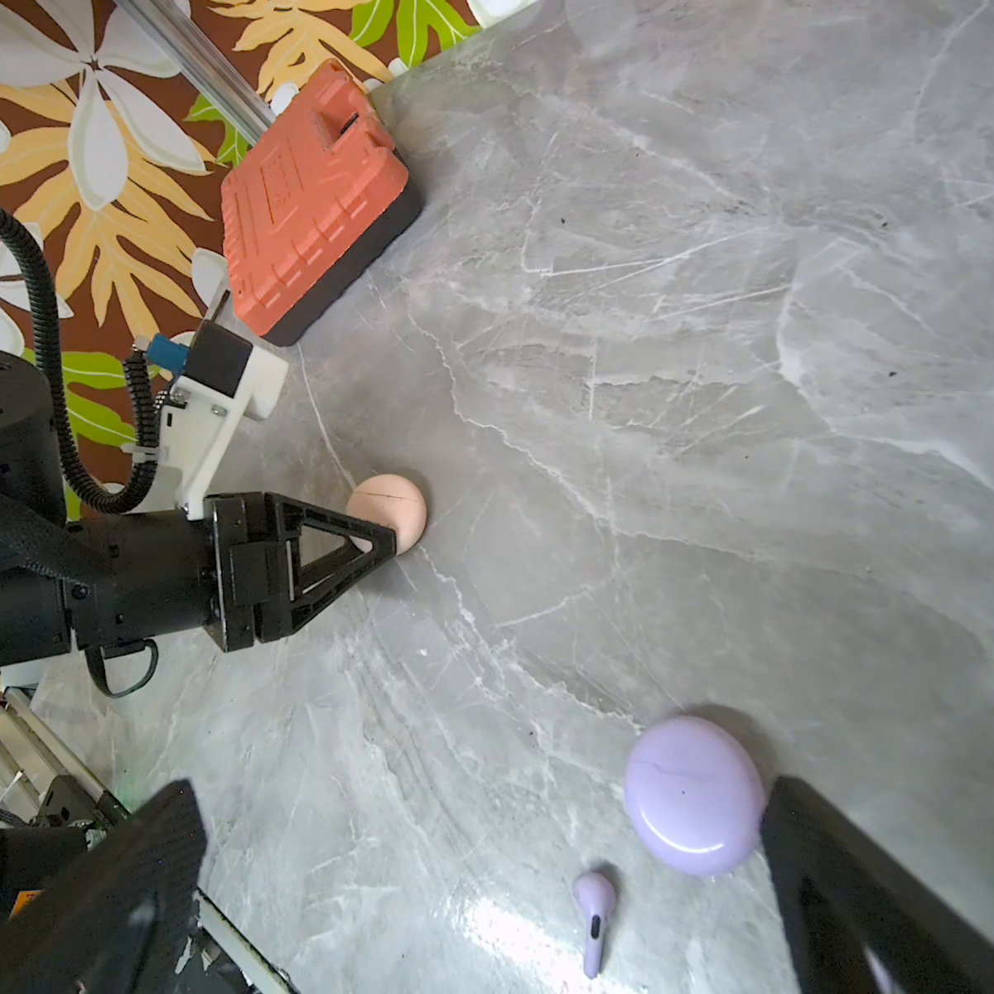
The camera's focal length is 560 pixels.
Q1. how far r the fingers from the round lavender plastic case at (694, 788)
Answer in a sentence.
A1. From the fingertips, the distance to the round lavender plastic case comes to 14.0 centimetres.

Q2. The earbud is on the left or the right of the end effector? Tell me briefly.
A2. Measured against the claw, the earbud lies right.

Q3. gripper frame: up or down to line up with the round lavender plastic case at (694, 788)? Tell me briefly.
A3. Shift down.

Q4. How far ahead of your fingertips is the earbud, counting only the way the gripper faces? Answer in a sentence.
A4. Moving straight along its axis, the tool tip reaches the level of the earbud after 6.7 centimetres.

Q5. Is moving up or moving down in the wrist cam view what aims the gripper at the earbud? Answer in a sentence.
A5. In the wrist camera frame, the gripper points at the earbud by going down.

